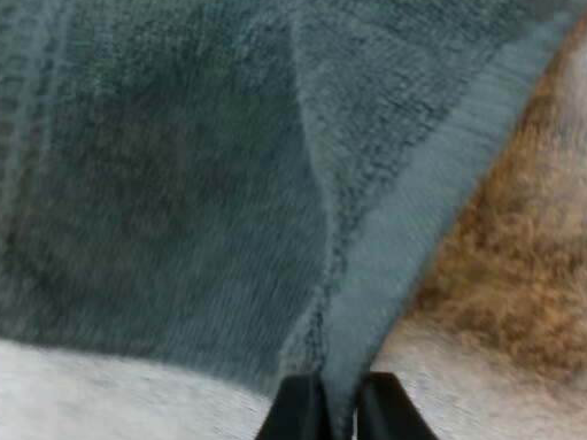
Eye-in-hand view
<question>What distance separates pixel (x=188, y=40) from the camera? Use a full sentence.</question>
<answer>From where the picture was taken, pixel (x=188, y=40) is about 16.2 centimetres away.</answer>
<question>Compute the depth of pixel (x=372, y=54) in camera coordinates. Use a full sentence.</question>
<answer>The distance between the lens and pixel (x=372, y=54) is 14.6 centimetres.</answer>
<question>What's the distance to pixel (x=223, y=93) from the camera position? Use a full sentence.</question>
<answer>From where the picture was taken, pixel (x=223, y=93) is about 16.4 centimetres away.</answer>
